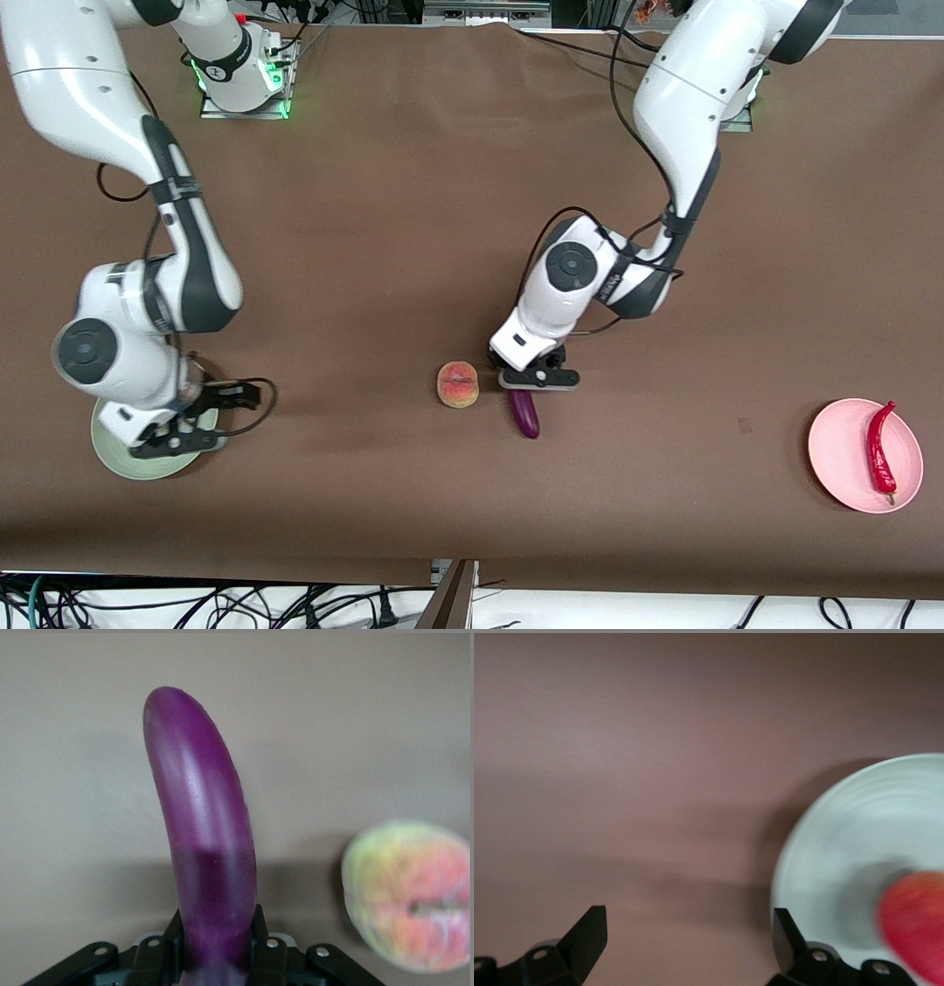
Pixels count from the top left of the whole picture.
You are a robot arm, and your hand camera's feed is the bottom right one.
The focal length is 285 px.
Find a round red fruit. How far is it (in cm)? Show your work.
Position in the image: (915, 920)
Edges: (910, 874), (910, 967)
Size in pixels = 967 − 874 = 93 px
Real size ≈ 7.0 cm
Depth = focal length × real size / size in pixels = 285 × 7.0 / 93 = 21.5 cm
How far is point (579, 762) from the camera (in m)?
0.242
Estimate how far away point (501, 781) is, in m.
0.244
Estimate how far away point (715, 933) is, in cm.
25.5
